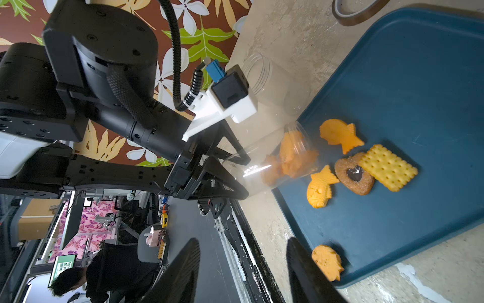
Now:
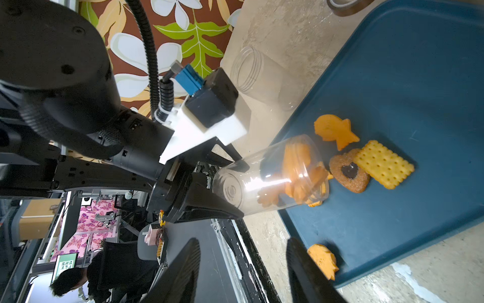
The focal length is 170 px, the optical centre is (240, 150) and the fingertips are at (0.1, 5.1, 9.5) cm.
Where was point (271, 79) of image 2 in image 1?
[278, 84]
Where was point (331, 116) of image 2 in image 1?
[336, 120]
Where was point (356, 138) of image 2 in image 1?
[360, 142]
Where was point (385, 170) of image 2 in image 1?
[389, 173]
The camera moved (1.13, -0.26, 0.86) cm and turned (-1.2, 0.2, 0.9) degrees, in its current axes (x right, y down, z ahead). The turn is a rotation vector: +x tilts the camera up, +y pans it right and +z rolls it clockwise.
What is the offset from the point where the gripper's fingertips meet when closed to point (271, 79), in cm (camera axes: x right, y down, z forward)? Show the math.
Same point in image 1: (278, 84)
Lens distortion: small
Without the rotation = (278, 84) rotated by (1.2, -0.2, -0.9) degrees = (277, 79)
Disparity in x = 277 - 271 = 6 px, too small to triangulate
Depth ~ 26.1 cm
Right of the camera ~ 4.7 cm
Down from the camera ~ -10.3 cm
From the fingertips = (right, down, depth) - fingertips = (4.7, -10.3, 26.1) - (0.1, 5.1, 9.5) = (4.6, -15.4, 16.6) cm
Between the fingers? no
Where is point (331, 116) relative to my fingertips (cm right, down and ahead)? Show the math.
Same point in image 1: (336, 120)
Lens distortion: small
Without the rotation = (336, 120) rotated by (1.2, -0.2, -0.9) degrees = (335, 115)
Disparity in x = 335 - 331 = 4 px, too small to triangulate
Depth ~ 24.0 cm
Right of the camera ~ 12.8 cm
Down from the camera ~ -4.6 cm
From the fingertips = (right, down, depth) - fingertips = (12.8, -4.6, 24.0) - (0.1, 5.1, 9.5) = (12.7, -9.7, 14.5) cm
Between the fingers? no
